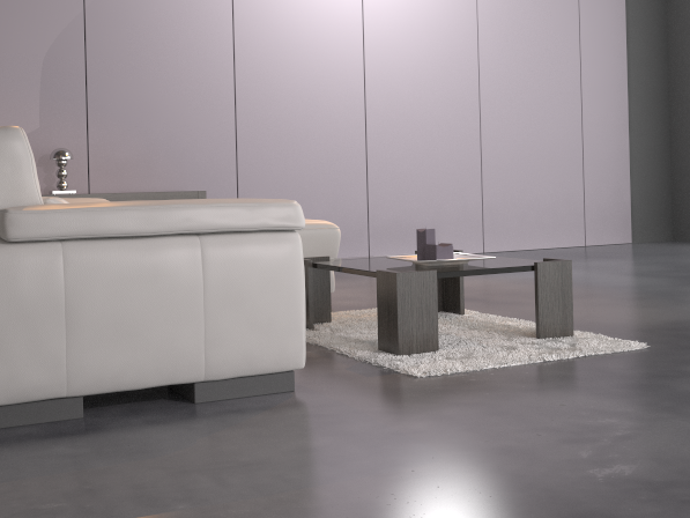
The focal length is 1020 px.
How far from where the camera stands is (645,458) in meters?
2.07

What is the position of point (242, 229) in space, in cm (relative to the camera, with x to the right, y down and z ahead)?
(-27, -8, 277)

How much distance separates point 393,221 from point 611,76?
2.41m

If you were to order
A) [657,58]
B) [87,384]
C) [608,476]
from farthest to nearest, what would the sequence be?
[657,58], [87,384], [608,476]

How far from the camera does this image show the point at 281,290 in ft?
9.27

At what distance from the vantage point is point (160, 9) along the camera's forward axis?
22.6ft

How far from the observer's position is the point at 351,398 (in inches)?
109

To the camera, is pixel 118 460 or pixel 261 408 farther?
pixel 261 408

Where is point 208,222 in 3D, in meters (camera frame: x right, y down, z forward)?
(-0.36, -0.10, 2.73)

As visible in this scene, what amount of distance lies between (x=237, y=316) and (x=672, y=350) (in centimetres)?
146

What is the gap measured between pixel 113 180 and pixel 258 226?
14.0 feet

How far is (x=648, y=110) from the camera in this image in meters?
8.68

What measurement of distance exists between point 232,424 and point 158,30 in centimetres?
488

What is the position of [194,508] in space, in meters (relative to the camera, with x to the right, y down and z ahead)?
(-0.27, 0.44, 1.89)

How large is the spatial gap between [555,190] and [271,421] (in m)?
6.13

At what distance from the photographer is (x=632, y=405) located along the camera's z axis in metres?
2.55

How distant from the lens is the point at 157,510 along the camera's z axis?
1.89 metres

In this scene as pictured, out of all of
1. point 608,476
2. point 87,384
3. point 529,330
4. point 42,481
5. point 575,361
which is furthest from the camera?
point 529,330

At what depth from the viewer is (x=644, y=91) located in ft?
28.4

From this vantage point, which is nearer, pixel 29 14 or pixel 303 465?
pixel 303 465

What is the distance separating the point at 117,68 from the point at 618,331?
4.23m

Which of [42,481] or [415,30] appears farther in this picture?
[415,30]

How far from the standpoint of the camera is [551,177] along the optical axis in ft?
27.1
